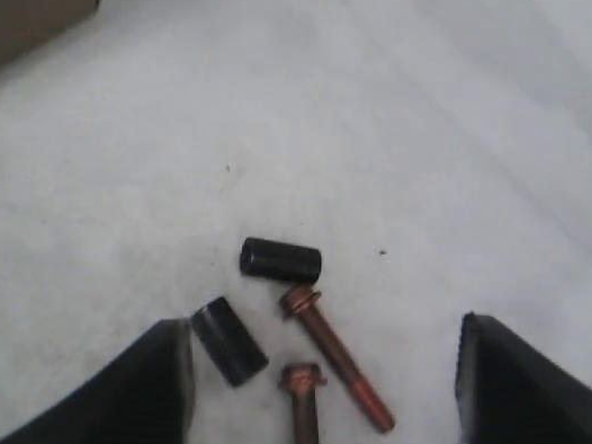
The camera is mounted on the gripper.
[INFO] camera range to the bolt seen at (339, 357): 0.21 m
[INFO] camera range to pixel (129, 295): 0.21 m
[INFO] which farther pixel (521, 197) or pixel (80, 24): pixel (521, 197)
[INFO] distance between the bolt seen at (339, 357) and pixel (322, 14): 0.17 m
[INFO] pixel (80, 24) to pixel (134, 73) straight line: 0.03 m
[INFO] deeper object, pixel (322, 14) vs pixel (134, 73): pixel (322, 14)
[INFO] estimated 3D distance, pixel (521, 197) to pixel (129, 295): 0.19 m
